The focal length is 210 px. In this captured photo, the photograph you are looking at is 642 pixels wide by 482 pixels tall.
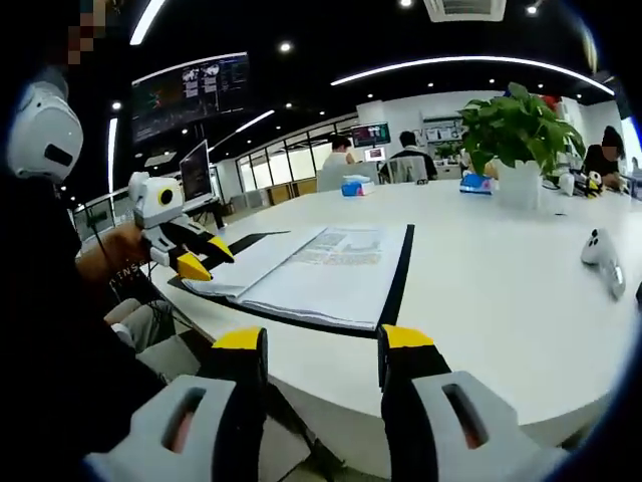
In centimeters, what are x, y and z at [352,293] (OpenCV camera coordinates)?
(3.5, 6.2, 23.1)

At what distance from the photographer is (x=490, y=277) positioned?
18.9 centimetres

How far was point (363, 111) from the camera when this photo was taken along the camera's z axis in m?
4.655

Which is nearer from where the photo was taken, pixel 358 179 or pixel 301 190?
pixel 358 179

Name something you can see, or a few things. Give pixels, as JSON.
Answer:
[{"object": "counter", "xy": [501, 291]}]

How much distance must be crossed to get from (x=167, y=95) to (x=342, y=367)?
1.119 metres

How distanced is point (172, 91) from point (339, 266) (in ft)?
3.381

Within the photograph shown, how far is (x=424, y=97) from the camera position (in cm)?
382.2

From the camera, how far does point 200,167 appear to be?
0.756m

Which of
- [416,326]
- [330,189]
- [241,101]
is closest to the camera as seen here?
[416,326]

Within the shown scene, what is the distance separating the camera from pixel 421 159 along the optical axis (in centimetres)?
196.8

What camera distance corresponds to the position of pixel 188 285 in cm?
33.7

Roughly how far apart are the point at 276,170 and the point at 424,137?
4018mm

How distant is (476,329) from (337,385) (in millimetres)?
125

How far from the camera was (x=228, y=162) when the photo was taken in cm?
541.5

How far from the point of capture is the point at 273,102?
13.015 ft

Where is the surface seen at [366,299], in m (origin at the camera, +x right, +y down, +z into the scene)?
(0.048, 0.065, 0.215)

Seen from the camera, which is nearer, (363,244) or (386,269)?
(386,269)
